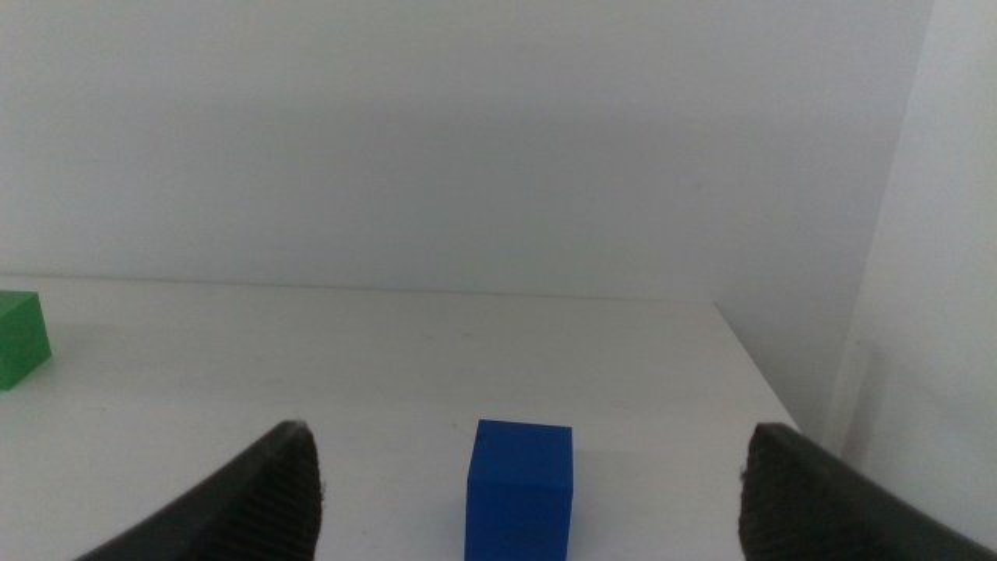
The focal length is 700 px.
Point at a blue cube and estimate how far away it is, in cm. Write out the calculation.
Pixel: (521, 476)
Edges: (467, 489), (573, 496)
Size in the image = √((573 − 467)² + (496 − 489)²) = 106 px
Real size ≈ 4.9 cm
Distance from the camera = focal length × real size ÷ size in the image = 700 × 4.9 ÷ 106 = 32.4 cm
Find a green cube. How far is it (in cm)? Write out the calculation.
Pixel: (25, 351)
Edges: (25, 292), (25, 374)
Size in the image = 374 − 292 = 82 px
Real size ≈ 5.8 cm
Distance from the camera = focal length × real size ÷ size in the image = 700 × 5.8 ÷ 82 = 49.5 cm
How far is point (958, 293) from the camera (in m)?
0.52
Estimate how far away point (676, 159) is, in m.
0.62
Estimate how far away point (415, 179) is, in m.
0.63
